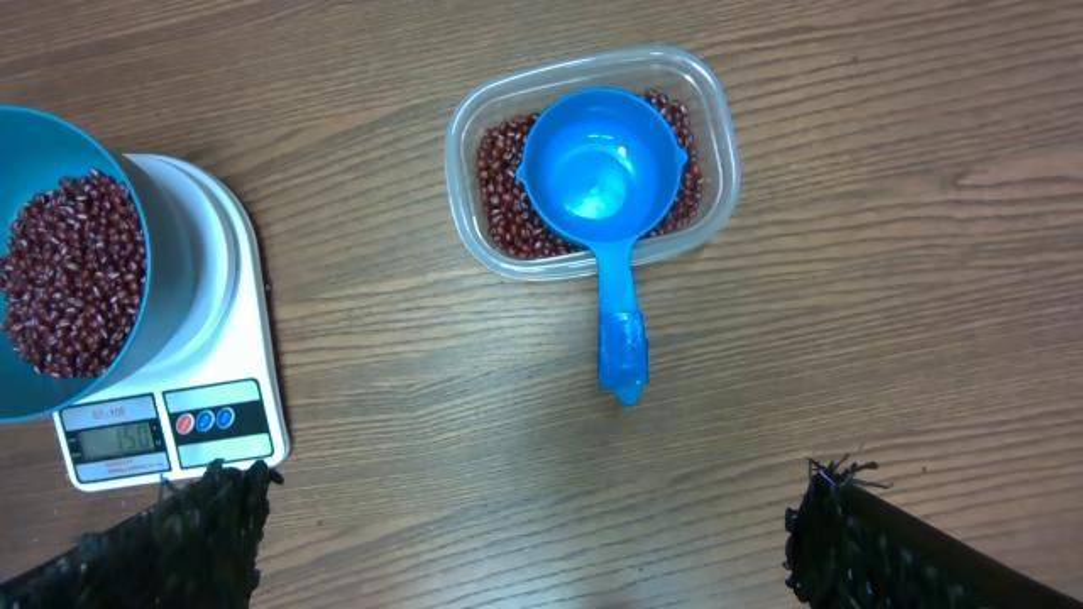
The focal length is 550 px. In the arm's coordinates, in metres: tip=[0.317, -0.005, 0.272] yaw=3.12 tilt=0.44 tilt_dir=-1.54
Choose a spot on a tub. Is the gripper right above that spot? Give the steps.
Tub: at (711, 102)
Going straight down, the gripper lands at: (548, 359)
Error right in the image: about 0.090 m
Error up in the image: about 0.148 m
Image right, in the arm's axes = (cos(yaw), sin(yaw)) = (cos(3.12), sin(3.12)) = (-1.000, 0.022)
Image up, in the arm's axes = (-sin(yaw), cos(yaw)) = (-0.022, -1.000)
Move = error right * image right + error up * image up = 0.090 * (-1.000, 0.022) + 0.148 * (-0.022, -1.000) = (-0.093, -0.146) m
Goal = tip + move = (0.317, -0.005) + (-0.093, -0.146) = (0.224, -0.151) m
Length of the move = sqrt((-0.093)^2 + (-0.146)^2) = 0.173 m
Lined up (within 0.02 m)? 0.173 >= 0.02, so no
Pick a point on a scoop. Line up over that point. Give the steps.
Scoop: at (603, 170)
Going straight down, the gripper lands at: (548, 359)
Error right in the image: about 0.033 m
Error up in the image: about 0.121 m
Image right, in the arm's axes = (cos(yaw), sin(yaw)) = (cos(3.12), sin(3.12)) = (-1.000, 0.022)
Image up, in the arm's axes = (-sin(yaw), cos(yaw)) = (-0.022, -1.000)
Move = error right * image right + error up * image up = 0.033 * (-1.000, 0.022) + 0.121 * (-0.022, -1.000) = (-0.036, -0.120) m
Goal = tip + move = (0.317, -0.005) + (-0.036, -0.120) = (0.281, -0.125) m
Length of the move = sqrt((-0.036)^2 + (-0.120)^2) = 0.125 m
Lined up to begin with (within 0.02 m)? 0.125 >= 0.02, so no
